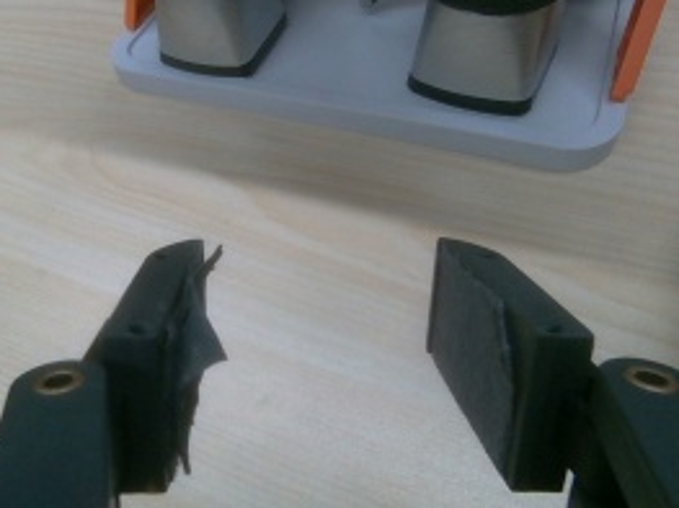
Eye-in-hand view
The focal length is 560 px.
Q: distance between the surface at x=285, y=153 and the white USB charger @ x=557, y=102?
The camera can't see the white USB charger from here.
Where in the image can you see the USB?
This photo doesn't show any USB.
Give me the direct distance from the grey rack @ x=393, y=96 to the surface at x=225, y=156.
Roughly 7.7 cm
